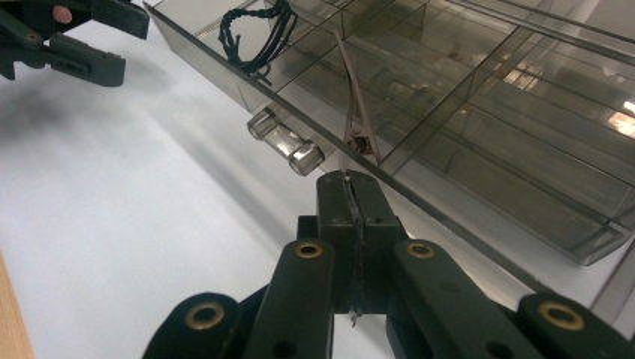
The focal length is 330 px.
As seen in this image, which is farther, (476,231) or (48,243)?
(48,243)

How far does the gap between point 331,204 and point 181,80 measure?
0.249 meters

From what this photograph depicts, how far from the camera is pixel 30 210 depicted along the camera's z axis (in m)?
0.226

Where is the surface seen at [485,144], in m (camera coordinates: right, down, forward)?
(0.104, -0.021, 0.199)

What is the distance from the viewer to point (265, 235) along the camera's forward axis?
0.643 feet

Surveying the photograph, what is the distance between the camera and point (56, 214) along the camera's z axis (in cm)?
22.2

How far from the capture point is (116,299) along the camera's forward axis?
0.185 meters

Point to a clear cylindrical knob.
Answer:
(288, 147)

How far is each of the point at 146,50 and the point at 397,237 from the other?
0.328 meters

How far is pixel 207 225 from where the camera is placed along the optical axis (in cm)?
20.5

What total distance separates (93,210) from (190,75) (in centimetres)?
13.6

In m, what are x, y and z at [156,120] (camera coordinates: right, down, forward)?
(-0.128, -0.047, 0.259)

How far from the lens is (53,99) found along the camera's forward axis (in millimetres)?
287

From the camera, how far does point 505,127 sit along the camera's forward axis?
0.204 m

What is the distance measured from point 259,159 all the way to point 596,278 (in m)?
0.201

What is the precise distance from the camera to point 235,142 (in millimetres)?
237

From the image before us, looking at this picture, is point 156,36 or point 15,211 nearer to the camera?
point 15,211

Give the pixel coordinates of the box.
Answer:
[487, 112]

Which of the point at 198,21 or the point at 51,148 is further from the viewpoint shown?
the point at 198,21
